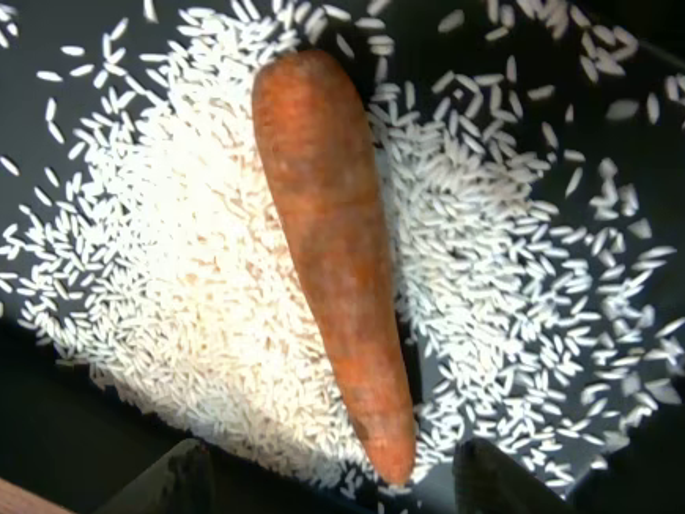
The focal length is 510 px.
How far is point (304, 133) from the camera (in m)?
0.112
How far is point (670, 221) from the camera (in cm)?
13.2
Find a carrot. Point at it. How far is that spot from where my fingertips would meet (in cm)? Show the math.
Where the fingertips would meet: at (323, 466), depth: about 9.5 cm
Carrot: at (312, 131), depth: about 11.2 cm
Forward = object depth - fingertip depth = 11.2 - 9.5 = 1.7 cm
Right of the fingertips: about -0.3 cm
Down from the fingertips: about -6.7 cm
Distance = sqrt(forward^2 + right^2 + down^2) = sqrt(1.7^2 + (-0.3)^2 + (-6.7)^2) = 6.9 cm
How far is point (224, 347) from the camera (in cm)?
16.2
